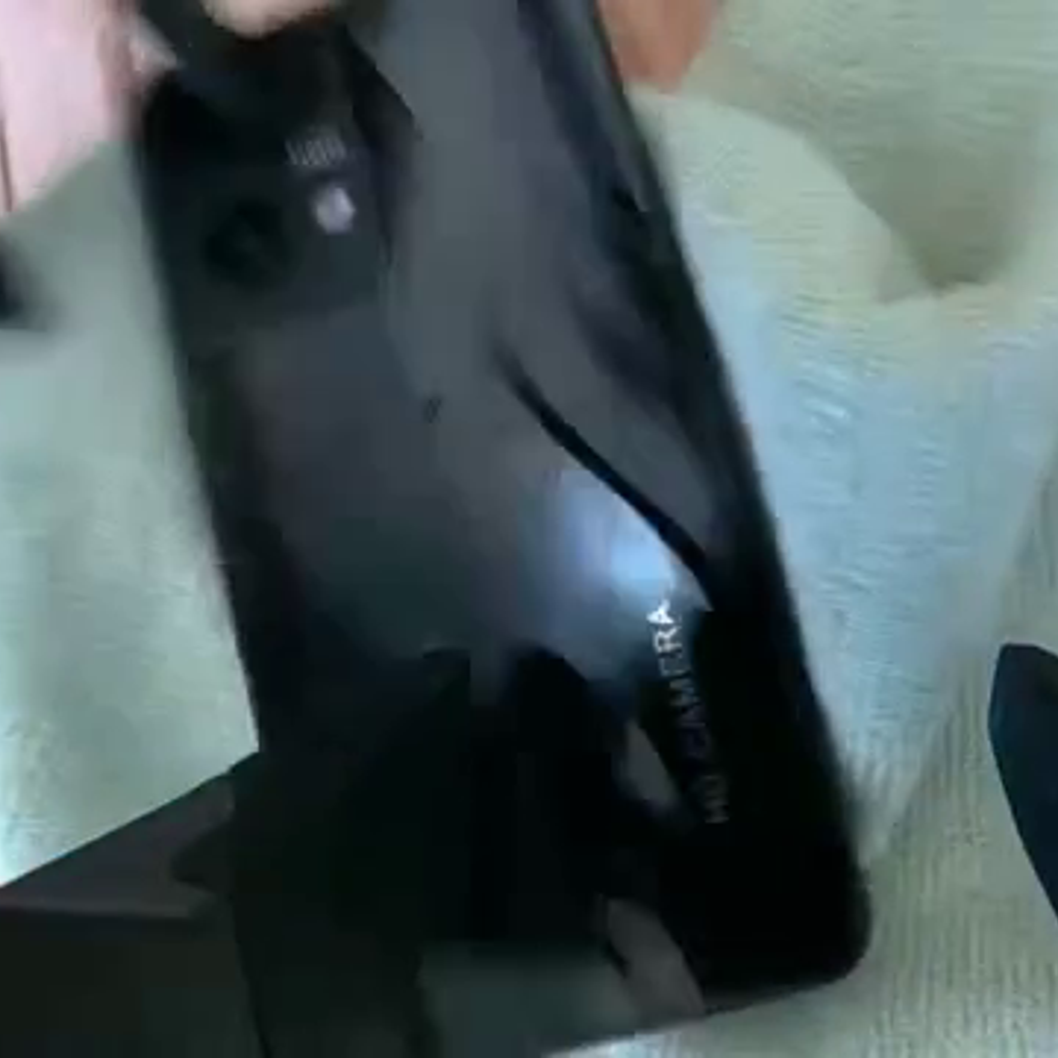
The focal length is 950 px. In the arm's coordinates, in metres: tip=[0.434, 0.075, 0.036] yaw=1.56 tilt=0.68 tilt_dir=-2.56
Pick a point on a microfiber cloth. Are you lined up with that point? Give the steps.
Microfiber cloth: pixel (994, 180)
Spot straight below the gripper: (766, 694)
Gap right in the image ≈ 0.029 m
Gap up in the image ≈ 0.069 m
Image right, in the arm's axes = (cos(yaw), sin(yaw)) = (cos(1.56), sin(1.56)) = (0.011, 1.000)
Image up, in the arm's axes = (-sin(yaw), cos(yaw)) = (-1.000, 0.011)
Move = gap right · image right + gap up · image up = 0.029 · (0.011, 1.000) + 0.069 · (-1.000, 0.011) = (-0.069, 0.030) m
New position = tip + move = (0.434, 0.075) + (-0.069, 0.030) = (0.365, 0.105) m
Distance to move = √((-0.069)² + 0.030²) = 0.075 m
Lined up (within 0.02 m)? 0.075 ≥ 0.02, so no
